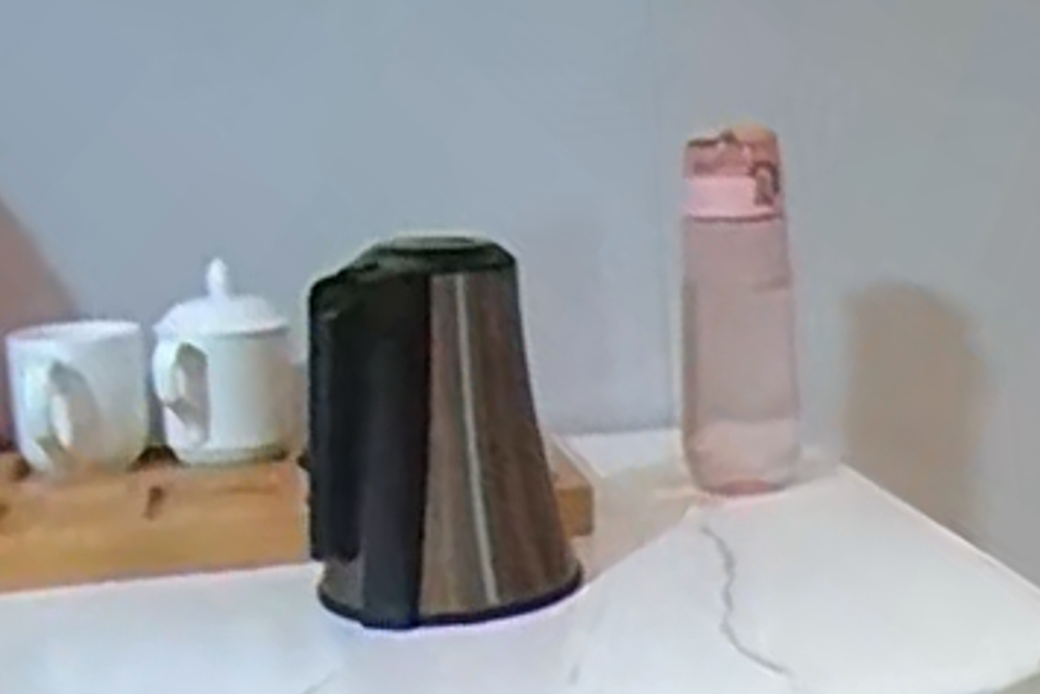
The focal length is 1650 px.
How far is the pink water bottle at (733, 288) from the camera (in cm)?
107.3
